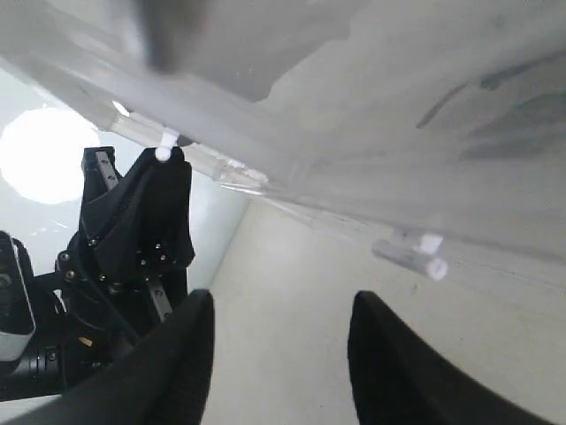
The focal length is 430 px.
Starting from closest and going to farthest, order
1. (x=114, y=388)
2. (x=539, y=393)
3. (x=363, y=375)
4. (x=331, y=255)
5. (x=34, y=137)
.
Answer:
(x=114, y=388) < (x=363, y=375) < (x=539, y=393) < (x=331, y=255) < (x=34, y=137)

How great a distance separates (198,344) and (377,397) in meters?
0.040

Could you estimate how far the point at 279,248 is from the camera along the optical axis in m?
0.523

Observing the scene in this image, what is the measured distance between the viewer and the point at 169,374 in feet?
0.244

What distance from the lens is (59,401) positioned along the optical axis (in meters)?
0.064

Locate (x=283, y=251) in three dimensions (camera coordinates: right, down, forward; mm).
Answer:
(2, 66, 505)

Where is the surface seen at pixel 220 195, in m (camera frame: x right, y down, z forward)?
(-0.113, 0.002, 0.804)

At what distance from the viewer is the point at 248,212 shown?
0.749m

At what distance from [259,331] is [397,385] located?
41.2cm

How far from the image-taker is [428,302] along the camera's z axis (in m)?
0.245

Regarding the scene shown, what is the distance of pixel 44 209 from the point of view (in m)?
0.664

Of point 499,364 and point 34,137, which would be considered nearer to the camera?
point 499,364

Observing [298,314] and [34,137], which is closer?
[298,314]

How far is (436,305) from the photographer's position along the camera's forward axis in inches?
9.37

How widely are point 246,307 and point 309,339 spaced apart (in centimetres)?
19.8

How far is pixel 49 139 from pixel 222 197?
0.293 metres

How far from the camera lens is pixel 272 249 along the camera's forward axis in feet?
1.791

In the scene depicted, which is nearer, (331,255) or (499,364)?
(499,364)

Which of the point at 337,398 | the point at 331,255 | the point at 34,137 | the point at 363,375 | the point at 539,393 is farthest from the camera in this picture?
the point at 34,137

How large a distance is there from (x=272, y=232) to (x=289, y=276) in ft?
0.429

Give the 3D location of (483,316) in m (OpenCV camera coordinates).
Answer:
(0.095, 0.057, 0.207)

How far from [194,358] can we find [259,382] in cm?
34.4

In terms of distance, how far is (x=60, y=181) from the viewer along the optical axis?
0.670 metres
